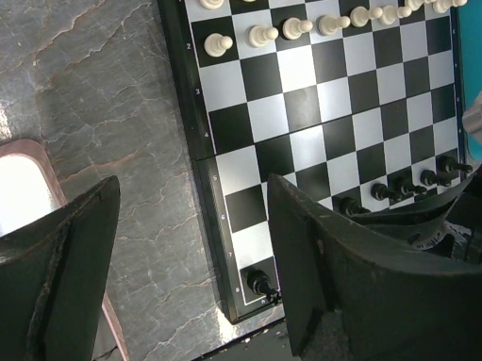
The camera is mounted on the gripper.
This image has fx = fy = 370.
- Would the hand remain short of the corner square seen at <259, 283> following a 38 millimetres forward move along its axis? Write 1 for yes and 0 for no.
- 0
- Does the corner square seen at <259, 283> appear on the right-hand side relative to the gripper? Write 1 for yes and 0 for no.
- 1
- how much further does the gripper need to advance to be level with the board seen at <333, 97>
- Measured along the approach axis, the fingertips are short of the board seen at <333, 97> by 13.6 centimetres.
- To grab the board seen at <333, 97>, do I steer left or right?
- For alignment with the board seen at <333, 97>, the direction of travel is right.
